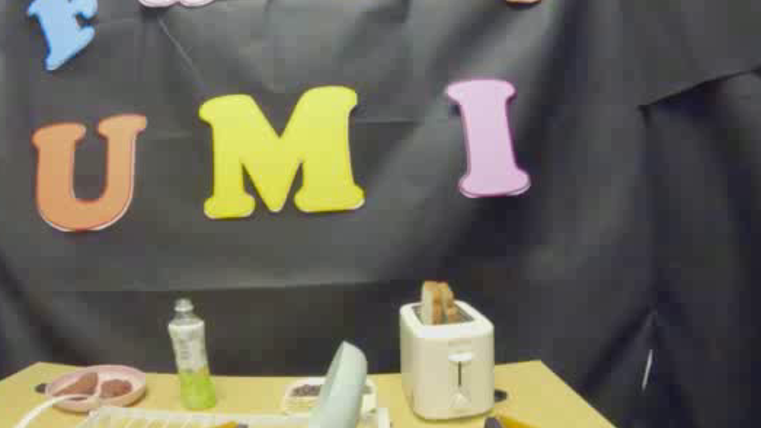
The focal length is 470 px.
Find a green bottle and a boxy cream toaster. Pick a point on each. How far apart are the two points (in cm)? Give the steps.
Green bottle: at (189, 355), depth: about 72.1 cm
Boxy cream toaster: at (447, 360), depth: about 64.6 cm
Offset in the image plane: about 41.0 cm
Depth offset = 72.1 - 64.6 = 7.5 cm
Distance = sqrt(offset in the image plane^2 + depth offset^2) = sqrt(41.0^2 + 7.5^2) = 41.7 cm
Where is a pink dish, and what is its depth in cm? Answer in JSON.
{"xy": [96, 386], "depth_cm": 75.7}
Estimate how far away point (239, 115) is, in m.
0.975
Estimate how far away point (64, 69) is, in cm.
92.0
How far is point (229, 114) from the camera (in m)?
0.974
